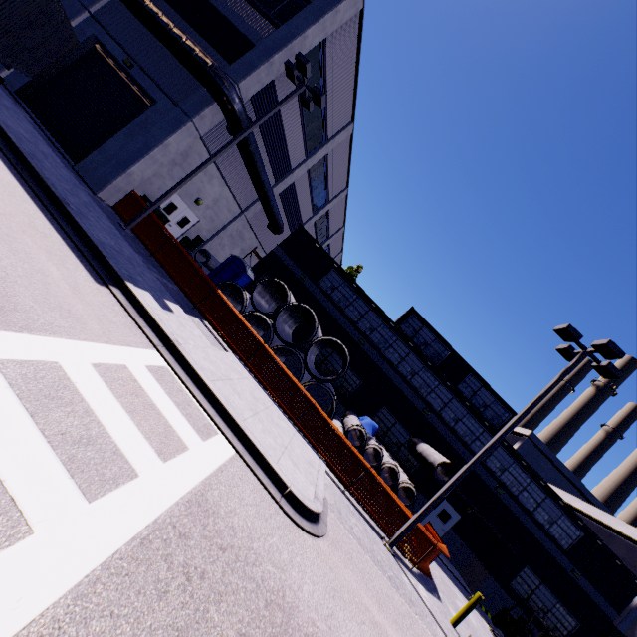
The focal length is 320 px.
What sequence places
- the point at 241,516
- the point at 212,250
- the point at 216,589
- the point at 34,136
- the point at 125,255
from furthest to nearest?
the point at 212,250 > the point at 34,136 > the point at 125,255 > the point at 241,516 > the point at 216,589

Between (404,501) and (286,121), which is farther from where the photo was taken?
(286,121)

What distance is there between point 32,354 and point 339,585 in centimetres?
657

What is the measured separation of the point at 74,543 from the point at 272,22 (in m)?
19.3

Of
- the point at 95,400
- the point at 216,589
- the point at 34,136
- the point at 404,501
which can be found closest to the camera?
the point at 216,589

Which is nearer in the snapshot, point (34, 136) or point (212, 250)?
point (34, 136)

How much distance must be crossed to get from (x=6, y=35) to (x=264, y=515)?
13.3 meters

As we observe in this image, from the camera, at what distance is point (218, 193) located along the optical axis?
18.5 m

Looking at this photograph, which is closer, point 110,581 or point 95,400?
point 110,581

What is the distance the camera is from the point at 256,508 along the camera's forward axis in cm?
571

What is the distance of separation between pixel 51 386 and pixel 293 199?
23498 millimetres

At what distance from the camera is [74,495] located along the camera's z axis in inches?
120

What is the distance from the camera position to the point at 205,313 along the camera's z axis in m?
12.8

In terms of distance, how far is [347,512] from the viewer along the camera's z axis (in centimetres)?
991

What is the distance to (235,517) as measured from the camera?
4.97 meters

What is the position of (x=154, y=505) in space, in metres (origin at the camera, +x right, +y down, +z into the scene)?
(-1.95, 2.22, 3.79)

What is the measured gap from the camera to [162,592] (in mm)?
3068

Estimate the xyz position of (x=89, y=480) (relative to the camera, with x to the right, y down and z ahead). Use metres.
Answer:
(-2.38, 1.68, 3.30)

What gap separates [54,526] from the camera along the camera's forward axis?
8.86 feet

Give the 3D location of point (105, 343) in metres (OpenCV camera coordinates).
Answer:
(-3.71, 0.44, 5.53)

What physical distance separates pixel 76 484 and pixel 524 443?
46850 mm

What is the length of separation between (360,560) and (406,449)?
12980 millimetres

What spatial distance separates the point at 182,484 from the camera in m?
4.50
